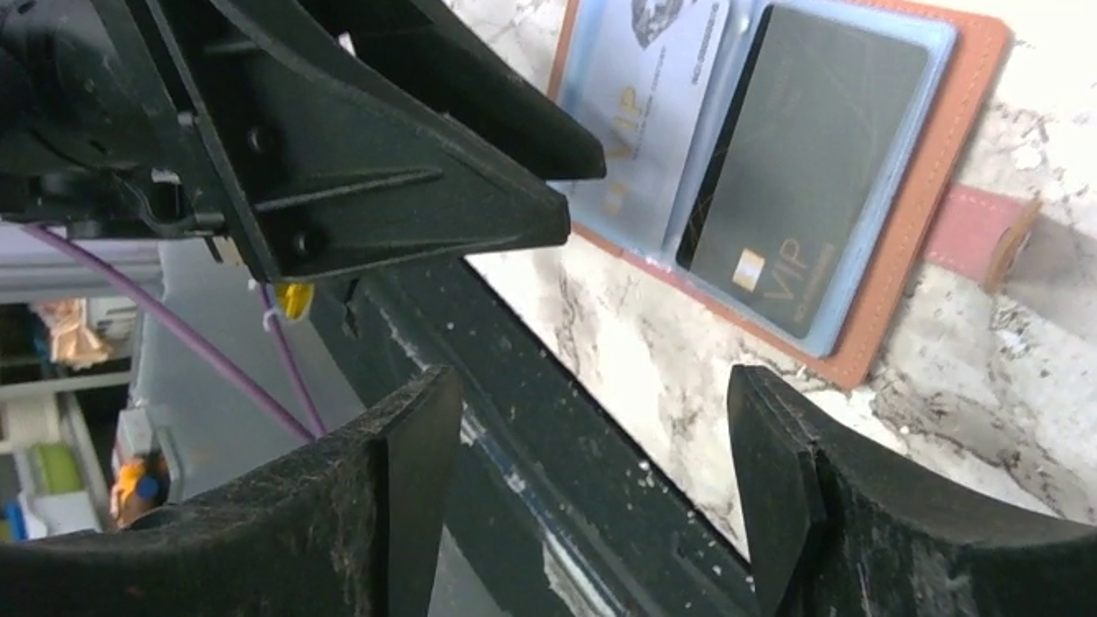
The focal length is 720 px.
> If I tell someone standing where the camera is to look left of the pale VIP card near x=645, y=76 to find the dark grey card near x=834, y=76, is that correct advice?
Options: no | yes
no
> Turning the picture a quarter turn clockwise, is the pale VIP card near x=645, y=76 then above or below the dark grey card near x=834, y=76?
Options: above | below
above
